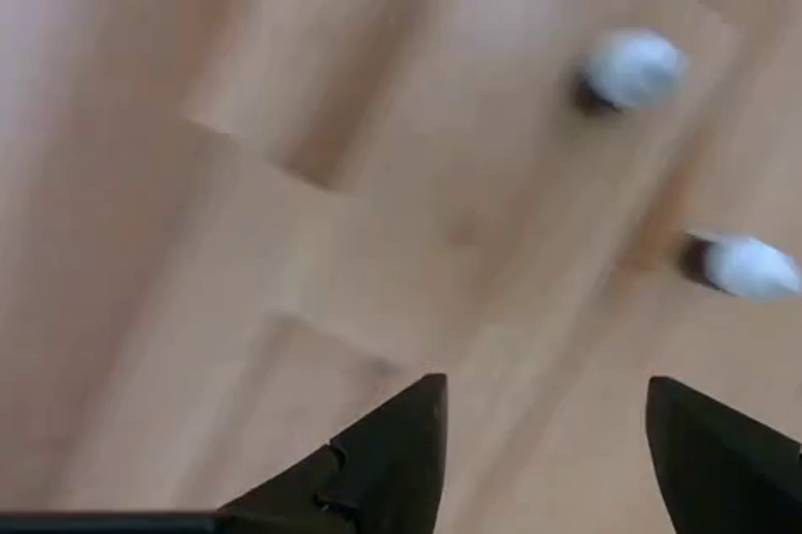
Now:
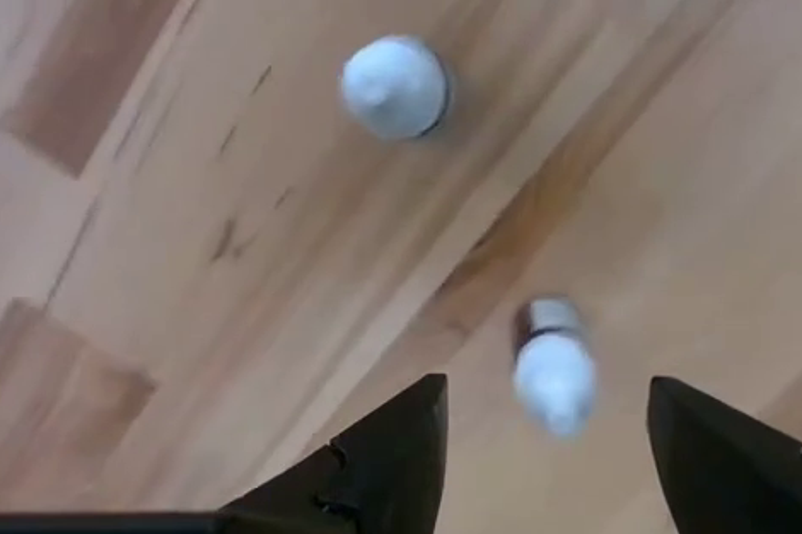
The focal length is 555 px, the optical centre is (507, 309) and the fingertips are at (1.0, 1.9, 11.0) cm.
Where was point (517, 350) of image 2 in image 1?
[691, 263]
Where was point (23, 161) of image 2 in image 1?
[284, 184]
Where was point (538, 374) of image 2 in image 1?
[750, 260]
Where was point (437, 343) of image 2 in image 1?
[620, 278]
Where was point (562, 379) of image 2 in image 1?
[769, 257]
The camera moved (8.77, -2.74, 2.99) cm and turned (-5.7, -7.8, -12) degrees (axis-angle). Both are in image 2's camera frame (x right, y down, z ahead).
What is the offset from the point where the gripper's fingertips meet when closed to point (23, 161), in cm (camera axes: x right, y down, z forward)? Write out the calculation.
Same point in image 1: (284, 184)
Lens distortion: small
Corrected for the turn = (284, 184) rotated by (5.7, 7.8, 12) degrees = (397, 95)
Parallax in x = 397 - 23 = 374 px
Pixels from centre = 397 - 507 = -110 px
Depth = (focal length · move right - pixels from centre · move ahead) / parallax = (555 · 8.77 - (-110) · 2.99) / 374 = (4867.35 - (-328.9)) / 374 = 5196.25 / 374 = 13.9 cm
Right of the camera ≈ -12.3 cm
Down from the camera ≈ -3.8 cm
Offset = (right, down, depth) - fingertips = (-12.3, -3.8, 13.9) - (1.0, 1.9, 11.0) = (-13.3, -5.7, 2.9) cm
Between the fingers? no
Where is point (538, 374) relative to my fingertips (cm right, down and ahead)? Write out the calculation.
Same point in image 1: (750, 260)
Lens distortion: small
Corrected for the turn = (750, 260) rotated by (5.7, 7.8, 12) degrees = (860, 263)
Parallax in x = 860 - 538 = 322 px
Pixels from centre = 860 - 507 = 353 px
Depth = (focal length · move right - pixels from centre · move ahead) / parallax = (555 · 8.77 - 353 · 2.99) / 322 = (4867.35 - 1055.47) / 322 = 3811.88 / 322 = 11.8 cm
Right of the camera = (x - centre x) · depth / focal length = (538 - 507) · 11.8 / 555 = 0.7 cm
Down from the camera = (y - centre y) · depth / focal length = (374 - 309) · 11.8 / 555 = 1.4 cm
Offset = (right, down, depth) - fingertips = (0.7, 1.4, 11.8) - (1.0, 1.9, 11.0) = (-0.3, -0.5, 0.8) cm
Between the fingers? maybe
